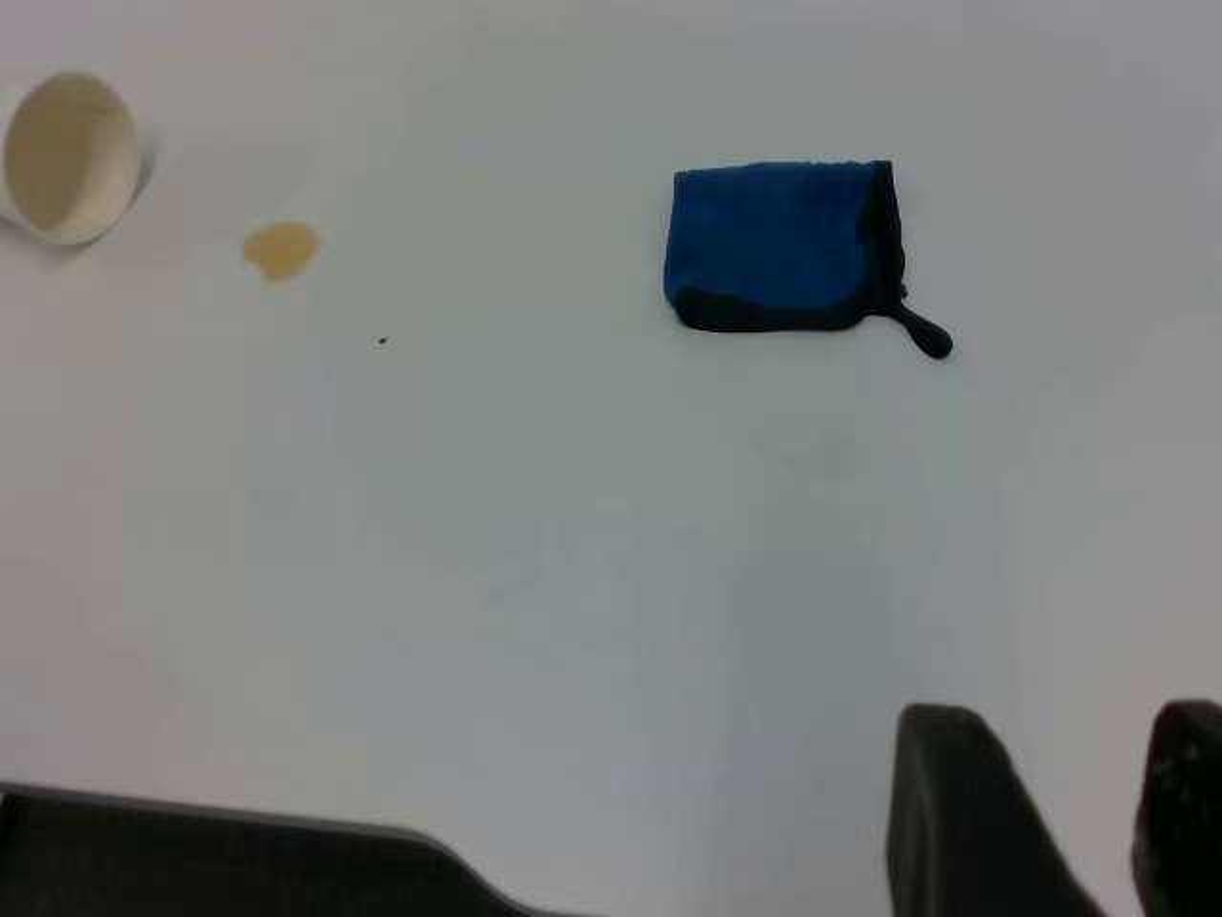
Input: will need to grip the tan blot, how wide is it
Output: In reality, the tan blot is 1.3 in wide.
Input: Need depth of the tan blot from the camera.
Output: The distance between the lens and the tan blot is 25.1 in.
Input: what is distance of the cup to the camera
Output: In camera coordinates, the cup has a depth of 24.3 in.
